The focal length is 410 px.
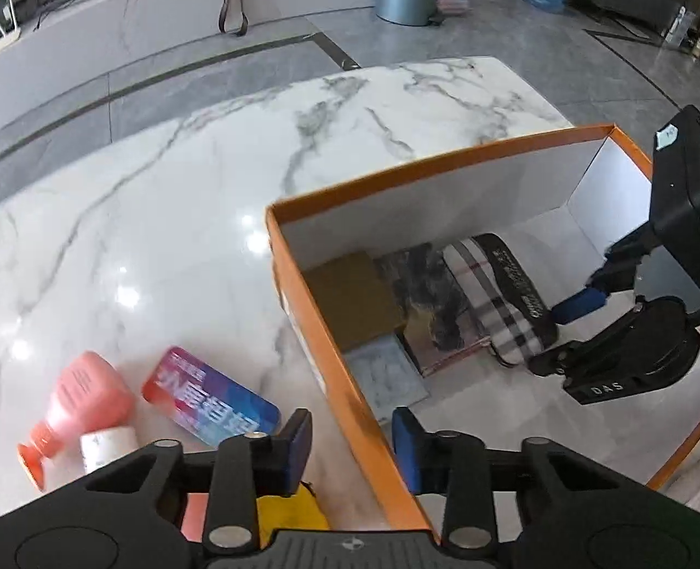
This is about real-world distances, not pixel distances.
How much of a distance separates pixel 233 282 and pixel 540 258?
26.4 cm

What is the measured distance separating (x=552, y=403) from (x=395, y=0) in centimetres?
162.7

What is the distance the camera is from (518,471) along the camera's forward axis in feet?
0.28

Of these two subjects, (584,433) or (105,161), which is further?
(105,161)

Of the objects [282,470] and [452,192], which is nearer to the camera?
[282,470]

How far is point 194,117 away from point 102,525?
0.46m

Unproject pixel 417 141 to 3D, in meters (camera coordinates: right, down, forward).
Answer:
(0.070, -0.151, 0.408)

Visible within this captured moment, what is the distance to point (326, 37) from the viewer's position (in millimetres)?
1318

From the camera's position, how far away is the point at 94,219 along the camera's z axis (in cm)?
34.1

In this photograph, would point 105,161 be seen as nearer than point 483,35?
Yes

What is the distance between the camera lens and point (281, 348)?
11.33 inches

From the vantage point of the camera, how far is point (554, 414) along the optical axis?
0.883ft

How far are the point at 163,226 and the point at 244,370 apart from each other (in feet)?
0.52

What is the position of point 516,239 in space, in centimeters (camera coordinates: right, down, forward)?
(14.9, -4.2, 34.6)

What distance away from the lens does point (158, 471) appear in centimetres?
7.5

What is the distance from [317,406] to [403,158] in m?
0.26

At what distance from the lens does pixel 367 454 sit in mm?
194

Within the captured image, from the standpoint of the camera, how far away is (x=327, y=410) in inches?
10.49

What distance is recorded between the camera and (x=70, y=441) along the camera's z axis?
8.59 inches

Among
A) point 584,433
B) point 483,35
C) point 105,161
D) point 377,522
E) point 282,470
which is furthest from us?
point 483,35

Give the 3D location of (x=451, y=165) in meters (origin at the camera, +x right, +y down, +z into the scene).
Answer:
(0.061, -0.073, 0.238)

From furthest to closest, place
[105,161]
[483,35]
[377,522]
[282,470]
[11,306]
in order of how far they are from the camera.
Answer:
1. [483,35]
2. [105,161]
3. [11,306]
4. [377,522]
5. [282,470]

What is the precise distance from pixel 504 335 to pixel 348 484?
150mm
